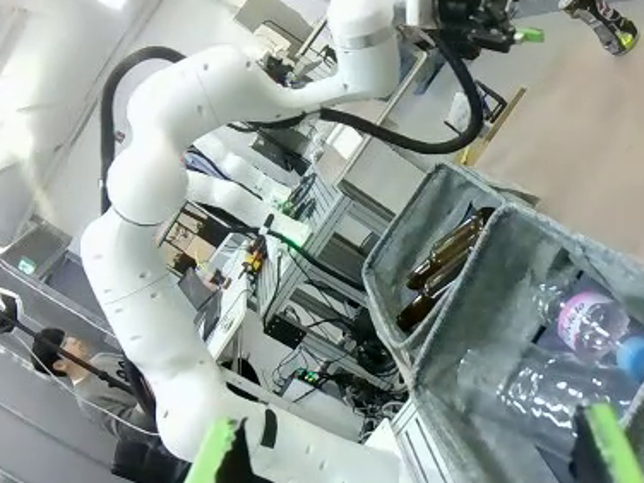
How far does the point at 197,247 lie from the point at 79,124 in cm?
304.0

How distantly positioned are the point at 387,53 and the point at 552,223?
18.98 inches

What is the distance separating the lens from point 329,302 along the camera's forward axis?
2.778 metres

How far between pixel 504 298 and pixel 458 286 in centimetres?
5.7

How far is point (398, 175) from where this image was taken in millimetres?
2728

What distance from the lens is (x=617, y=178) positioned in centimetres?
63.3

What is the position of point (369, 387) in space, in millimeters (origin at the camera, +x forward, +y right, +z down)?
(2595, 195, 628)

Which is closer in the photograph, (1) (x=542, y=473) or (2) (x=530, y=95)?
(1) (x=542, y=473)

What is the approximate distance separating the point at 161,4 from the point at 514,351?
5589 millimetres

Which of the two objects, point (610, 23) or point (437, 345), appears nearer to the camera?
point (437, 345)

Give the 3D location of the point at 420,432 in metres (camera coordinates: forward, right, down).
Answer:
(0.976, 0.158, 0.315)

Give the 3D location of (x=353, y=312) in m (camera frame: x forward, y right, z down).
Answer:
(2.778, 0.140, 0.321)

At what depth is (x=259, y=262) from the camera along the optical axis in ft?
9.232

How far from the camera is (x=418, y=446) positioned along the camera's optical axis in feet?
3.120

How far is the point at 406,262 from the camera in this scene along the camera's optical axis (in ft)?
3.130

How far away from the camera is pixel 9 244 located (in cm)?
522.6

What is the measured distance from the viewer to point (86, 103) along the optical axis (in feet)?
17.599

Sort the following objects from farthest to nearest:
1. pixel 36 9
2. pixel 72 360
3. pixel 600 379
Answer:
pixel 36 9 > pixel 72 360 > pixel 600 379

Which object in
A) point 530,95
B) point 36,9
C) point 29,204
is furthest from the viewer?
point 29,204

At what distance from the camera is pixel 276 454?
34.70 inches

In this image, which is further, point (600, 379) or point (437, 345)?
point (437, 345)

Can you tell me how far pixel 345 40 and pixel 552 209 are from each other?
1.297ft

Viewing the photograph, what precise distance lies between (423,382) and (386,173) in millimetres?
2147
